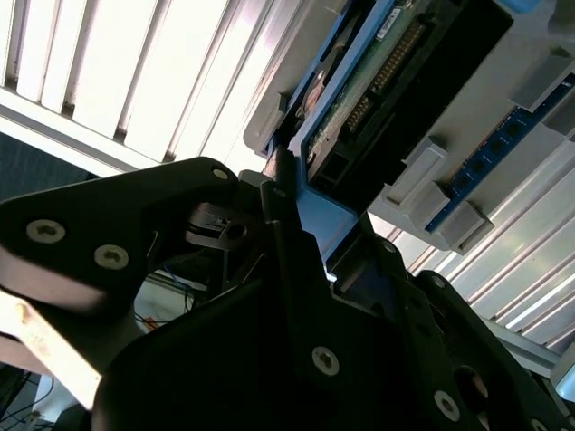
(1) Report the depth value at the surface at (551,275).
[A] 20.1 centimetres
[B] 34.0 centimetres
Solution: B
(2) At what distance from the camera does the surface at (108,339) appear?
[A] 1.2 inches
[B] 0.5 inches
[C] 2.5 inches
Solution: C
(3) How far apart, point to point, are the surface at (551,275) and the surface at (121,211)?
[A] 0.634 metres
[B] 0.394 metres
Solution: B
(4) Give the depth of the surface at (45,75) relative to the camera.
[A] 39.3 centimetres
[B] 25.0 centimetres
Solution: B
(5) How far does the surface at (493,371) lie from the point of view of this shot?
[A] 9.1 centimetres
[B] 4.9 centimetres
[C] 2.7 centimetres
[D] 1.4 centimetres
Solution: A
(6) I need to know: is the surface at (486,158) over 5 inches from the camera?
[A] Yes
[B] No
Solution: A
